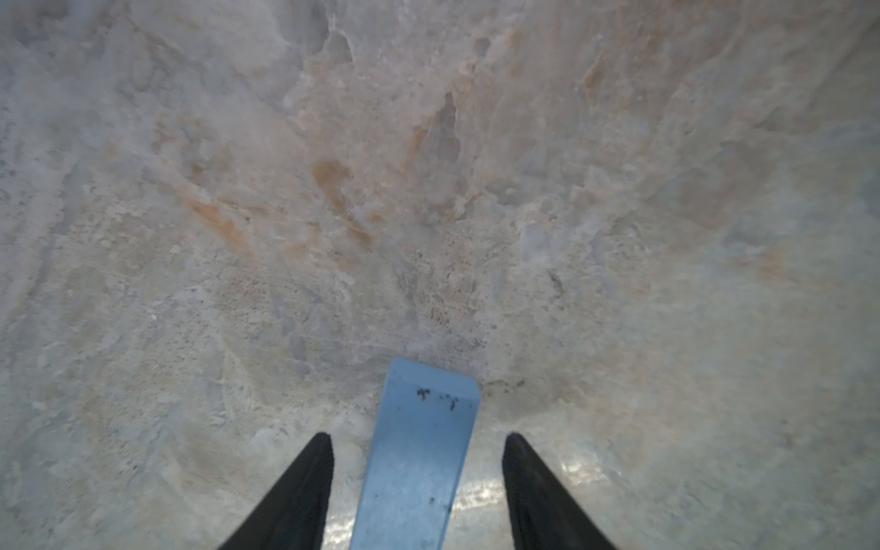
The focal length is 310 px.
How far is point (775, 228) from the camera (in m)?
0.10
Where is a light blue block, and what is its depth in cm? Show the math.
Position in the image: (429, 404)
Edges: (370, 452), (460, 472)
Apparent span = sqrt((460 - 370)^2 + (472 - 452)^2) = 92 px
Actual span: about 2.9 cm
Distance from the camera = focal length * actual span / apparent span = 310 * 2.9 / 92 = 9.8 cm
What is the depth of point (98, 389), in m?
0.12
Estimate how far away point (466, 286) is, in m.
0.10
